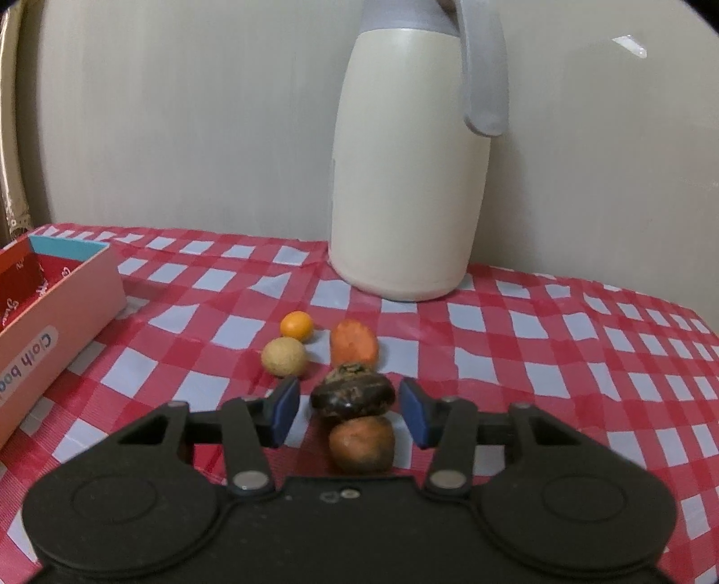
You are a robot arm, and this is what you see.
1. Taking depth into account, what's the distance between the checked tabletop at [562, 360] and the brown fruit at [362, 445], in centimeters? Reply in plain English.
A string stretched from the checked tabletop at [562, 360] to the brown fruit at [362, 445] would measure 17.9 cm.
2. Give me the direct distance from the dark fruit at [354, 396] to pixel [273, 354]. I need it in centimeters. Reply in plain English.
The segment joining the dark fruit at [354, 396] and pixel [273, 354] has a length of 6.2 cm.
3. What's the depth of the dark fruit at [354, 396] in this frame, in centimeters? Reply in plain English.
The estimated depth of the dark fruit at [354, 396] from the camera is 14.8 cm.
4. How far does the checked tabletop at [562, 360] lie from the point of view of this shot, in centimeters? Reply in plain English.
Along the camera's viewing axis, the checked tabletop at [562, 360] is 21.7 cm out.
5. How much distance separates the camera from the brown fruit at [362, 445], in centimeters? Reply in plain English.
The brown fruit at [362, 445] appears at a camera distance of 13.3 cm.
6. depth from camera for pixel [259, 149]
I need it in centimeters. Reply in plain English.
In this image, the depth of pixel [259, 149] is roughly 36.3 cm.
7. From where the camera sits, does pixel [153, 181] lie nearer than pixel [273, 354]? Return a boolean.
False
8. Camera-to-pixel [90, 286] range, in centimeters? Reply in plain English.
The range from the camera to pixel [90, 286] is 19.2 cm.
